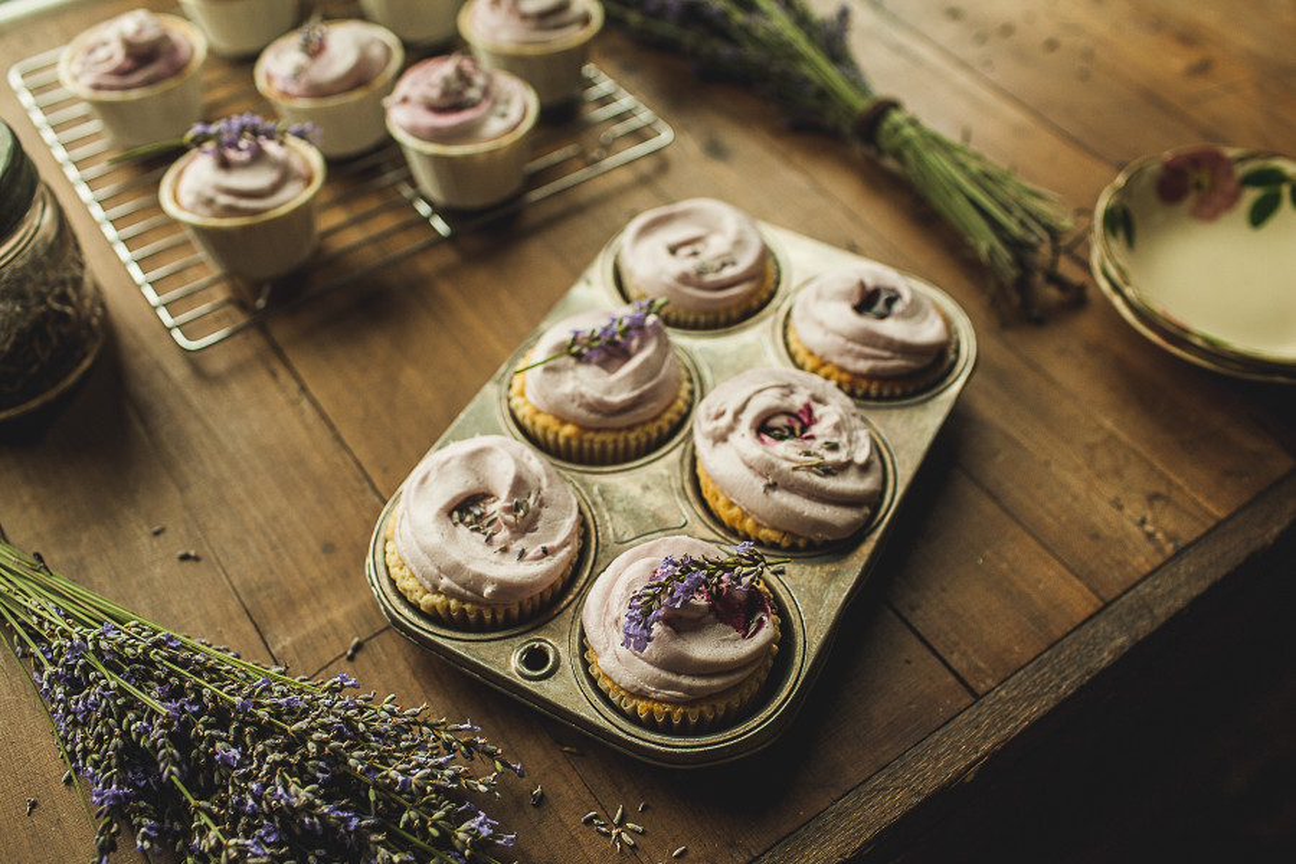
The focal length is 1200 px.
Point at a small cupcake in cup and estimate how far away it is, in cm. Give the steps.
Position in the image: (248, 196)
Opposite edges: (213, 124), (284, 274)
Size in the image = √((284 - 213)² + (274 - 124)²) = 166 px
Real size ≈ 7.4 cm
Distance from the camera = focal length × real size / size in the image = 1200 × 7.4 / 166 = 53.5 cm
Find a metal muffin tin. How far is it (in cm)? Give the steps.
Position in the image: (681, 509)
Opposite edges: (496, 686), (941, 293)
Size in the image = √((941 - 496)² + (686 - 293)²) = 594 px
Real size ≈ 22.0 cm
Distance from the camera = focal length × real size / size in the image = 1200 × 22.0 / 594 = 44.4 cm
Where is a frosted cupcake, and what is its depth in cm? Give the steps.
Position in the image: (681, 634)
Opposite edges: (589, 671), (772, 596)
Size in the image = √((772 - 589)² + (671 - 596)²) = 198 px
Real size ≈ 6.7 cm
Distance from the camera = focal length × real size / size in the image = 1200 × 6.7 / 198 = 40.6 cm
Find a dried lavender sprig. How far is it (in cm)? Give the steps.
Position in the image: (228, 137)
Opposite edges: (110, 160), (316, 127)
Size in the image = √((316 - 110)² + (160 - 127)²) = 209 px
Real size ≈ 9.1 cm
Distance from the camera = focal length × real size / size in the image = 1200 × 9.1 / 209 = 52.2 cm
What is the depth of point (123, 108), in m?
0.593
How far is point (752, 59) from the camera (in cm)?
65.6
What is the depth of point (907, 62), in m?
0.696
